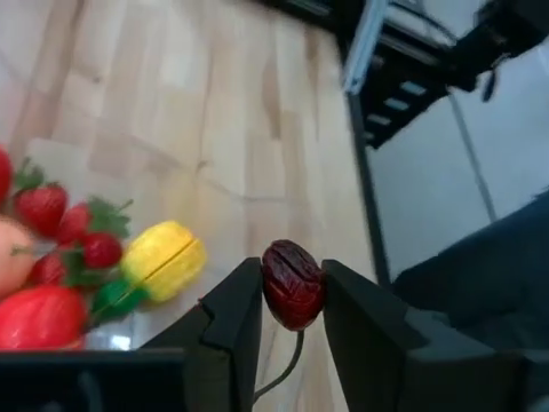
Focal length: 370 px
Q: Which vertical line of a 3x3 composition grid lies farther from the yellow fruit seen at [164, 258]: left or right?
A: right
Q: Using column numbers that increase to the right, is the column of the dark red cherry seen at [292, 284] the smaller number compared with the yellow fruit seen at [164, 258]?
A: no
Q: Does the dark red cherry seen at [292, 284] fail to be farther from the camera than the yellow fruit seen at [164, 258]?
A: yes
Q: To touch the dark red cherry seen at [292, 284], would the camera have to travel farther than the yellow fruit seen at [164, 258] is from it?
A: no
